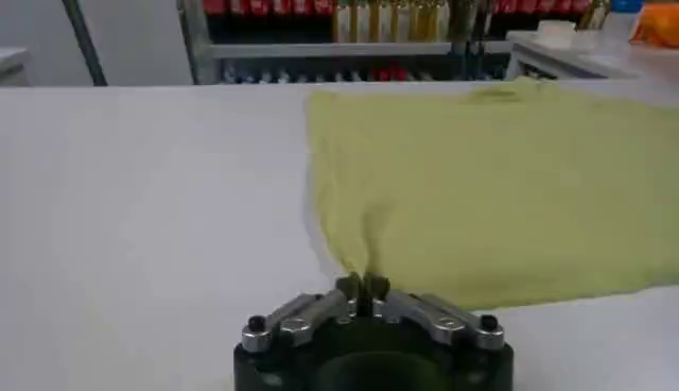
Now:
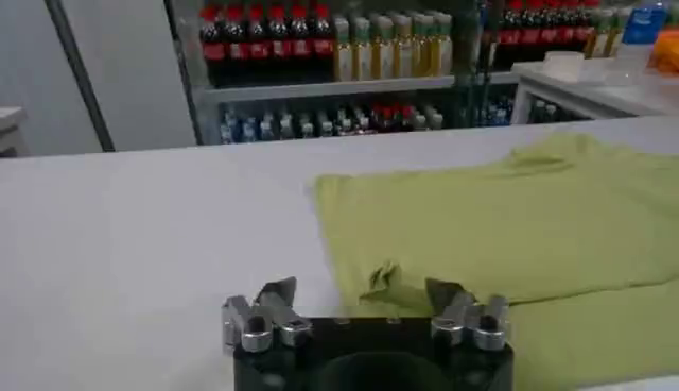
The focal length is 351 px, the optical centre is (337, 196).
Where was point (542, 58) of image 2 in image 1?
[536, 28]
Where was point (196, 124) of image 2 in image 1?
[196, 81]
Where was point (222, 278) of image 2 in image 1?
[221, 179]
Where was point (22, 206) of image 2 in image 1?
[41, 124]
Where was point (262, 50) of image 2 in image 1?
[262, 6]
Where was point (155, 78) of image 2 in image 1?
[155, 34]
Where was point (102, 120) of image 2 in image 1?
[101, 75]
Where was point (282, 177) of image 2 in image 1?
[277, 112]
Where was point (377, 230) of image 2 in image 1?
[356, 151]
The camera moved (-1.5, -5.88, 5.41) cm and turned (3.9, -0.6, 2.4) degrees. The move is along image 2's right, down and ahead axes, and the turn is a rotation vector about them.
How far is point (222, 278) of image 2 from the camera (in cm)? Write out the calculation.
Same point in image 1: (221, 179)
Lens distortion: small
Without the rotation = (221, 179) rotated by (-3.9, 0.6, -2.4) degrees = (225, 208)
Shift in y = 208 - 278 = -70 px
Pixels from centre = 208 - 196 = 12 px
Depth = (focal length · move down - pixels from centre · move ahead) / shift = (351 · (-5.88) - 12 · 5.41) / (-70) = (-2063.88 - 64.92) / (-70) = -2128.8 / (-70) = 30.4 cm
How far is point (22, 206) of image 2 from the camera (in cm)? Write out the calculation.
Same point in image 1: (41, 124)
Lens distortion: small
Without the rotation = (41, 124) rotated by (-3.9, 0.6, -2.4) degrees = (48, 161)
Shift in y = 161 - 206 = -45 px
Pixels from centre = 161 - 196 = -35 px
Depth = (focal length · move down - pixels from centre · move ahead) / shift = (351 · (-5.88) - (-35) · 5.41) / (-45) = (-2063.88 - (-189.35)) / (-45) = -1874.53 / (-45) = 41.7 cm
